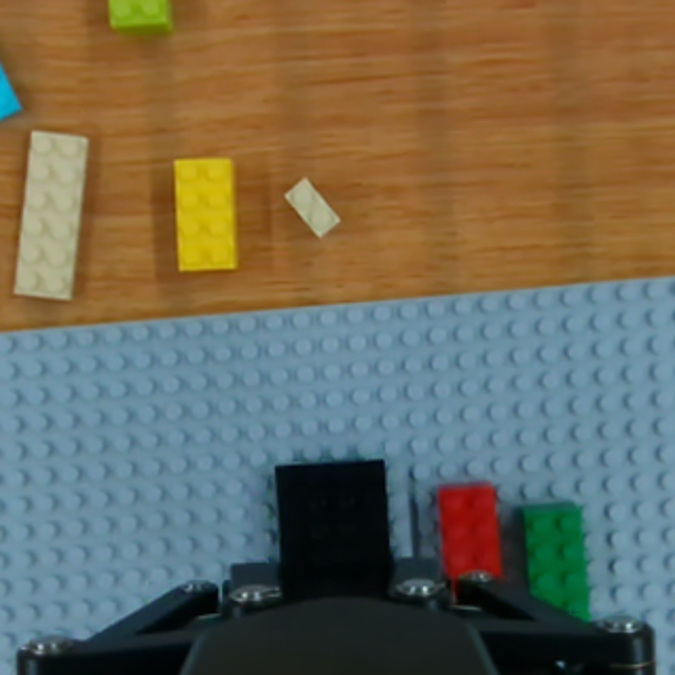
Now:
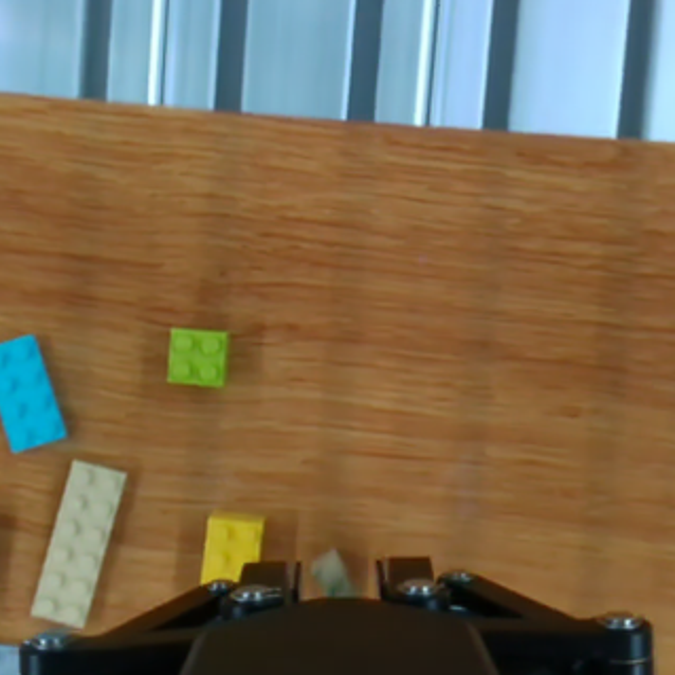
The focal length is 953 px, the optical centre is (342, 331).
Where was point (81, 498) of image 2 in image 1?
[46, 167]
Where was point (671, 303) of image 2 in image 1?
out of view
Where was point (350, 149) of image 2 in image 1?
out of view
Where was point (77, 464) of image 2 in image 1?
[36, 135]
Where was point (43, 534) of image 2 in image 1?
[13, 215]
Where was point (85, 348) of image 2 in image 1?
[27, 19]
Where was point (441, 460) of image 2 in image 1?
[401, 75]
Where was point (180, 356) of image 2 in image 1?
out of view
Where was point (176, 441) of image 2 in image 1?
[133, 100]
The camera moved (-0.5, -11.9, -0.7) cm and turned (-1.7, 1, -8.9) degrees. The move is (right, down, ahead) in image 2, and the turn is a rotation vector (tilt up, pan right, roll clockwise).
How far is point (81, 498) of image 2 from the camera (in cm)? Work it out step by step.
Same point in image 1: (46, 167)
Lens distortion: small
Corrected for the turn = (46, 167) rotated by (1.7, -1, 8.9) degrees = (57, 91)
Disparity in y = 91 - 498 = -407 px
Pixels from centre = 91 - 331 = -240 px
Depth = (focal length * move down - pixels from centre * move ahead) / disparity = (953 * (-11.9) - (-240) * (-0.7)) / (-407) = (-11340.7 - 168) / (-407) = -11508.7 / (-407) = 28.3 cm
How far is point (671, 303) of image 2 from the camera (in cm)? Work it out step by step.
Same point in image 1: out of view, so can't triangulate
Depth by eye ~ 28.2 cm
